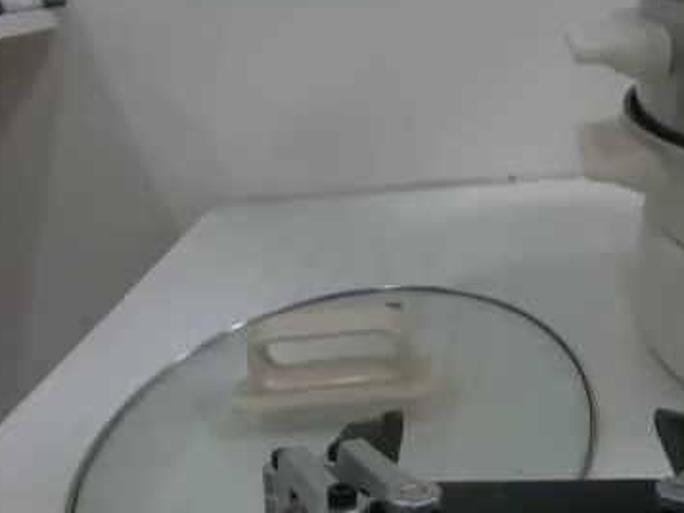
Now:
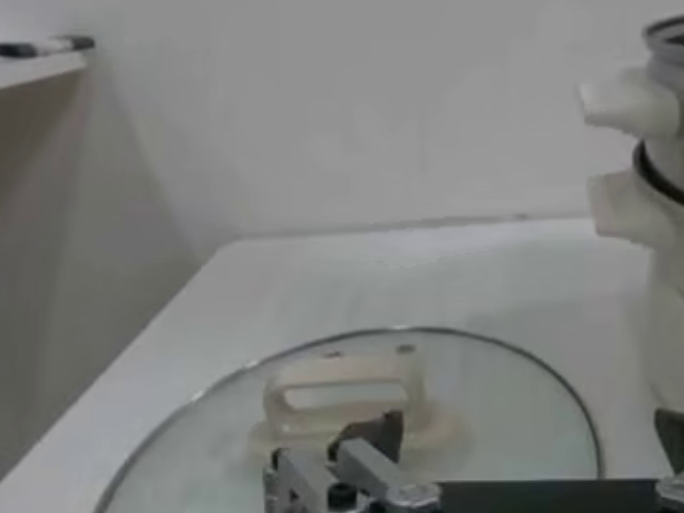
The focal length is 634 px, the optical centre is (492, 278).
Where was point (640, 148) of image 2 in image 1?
[631, 93]
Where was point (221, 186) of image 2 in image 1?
[203, 150]
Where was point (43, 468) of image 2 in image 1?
[24, 430]
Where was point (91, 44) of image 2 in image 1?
[62, 3]
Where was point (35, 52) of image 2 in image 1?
[2, 10]
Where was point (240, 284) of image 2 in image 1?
[225, 248]
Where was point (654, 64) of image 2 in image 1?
out of view
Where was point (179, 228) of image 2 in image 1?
[161, 194]
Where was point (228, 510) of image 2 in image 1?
[214, 466]
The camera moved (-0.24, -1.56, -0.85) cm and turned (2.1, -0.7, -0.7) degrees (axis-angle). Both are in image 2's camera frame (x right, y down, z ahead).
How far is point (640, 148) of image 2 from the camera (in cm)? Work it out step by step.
Match in image 1: (631, 93)
Lens distortion: small
Without the rotation = (631, 93) rotated by (-2.1, 0.7, 0.7) degrees = (640, 119)
Disparity in y = 119 - 148 = -29 px
Pixels from centre = 119 - 278 = -159 px
Depth = (focal length · move down - pixels from centre · move ahead) / disparity = (634 · (-1.56) - (-159) · (-0.85)) / (-29) = (-989.04 - 135.15) / (-29) = -1124.19 / (-29) = 38.8 cm
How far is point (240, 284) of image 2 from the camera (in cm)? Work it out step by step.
Match in image 1: (225, 248)
Lens distortion: small
Without the rotation = (225, 248) rotated by (-2.1, 0.7, 0.7) degrees = (235, 268)
Disparity in y = 268 - 284 = -16 px
Pixels from centre = 268 - 278 = -10 px
Depth = (focal length · move down - pixels from centre · move ahead) / disparity = (634 · (-1.56) - (-10) · (-0.85)) / (-16) = (-989.04 - 8.5) / (-16) = -997.54 / (-16) = 62.3 cm
